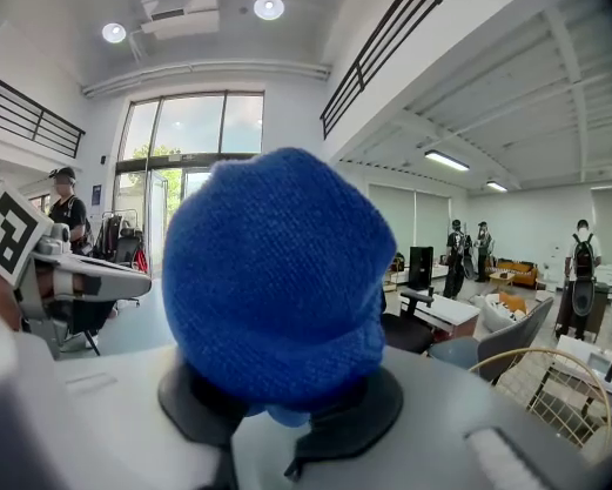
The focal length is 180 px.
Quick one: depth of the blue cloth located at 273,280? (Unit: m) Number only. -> 0.05
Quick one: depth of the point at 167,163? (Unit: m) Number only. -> 2.94
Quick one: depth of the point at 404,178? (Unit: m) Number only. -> 4.13
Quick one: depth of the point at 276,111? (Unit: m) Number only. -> 3.23
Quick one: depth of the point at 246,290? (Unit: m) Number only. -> 0.05
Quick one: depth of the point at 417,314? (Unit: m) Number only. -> 1.31
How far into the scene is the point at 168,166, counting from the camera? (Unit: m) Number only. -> 2.95
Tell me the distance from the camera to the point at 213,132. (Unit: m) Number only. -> 3.18
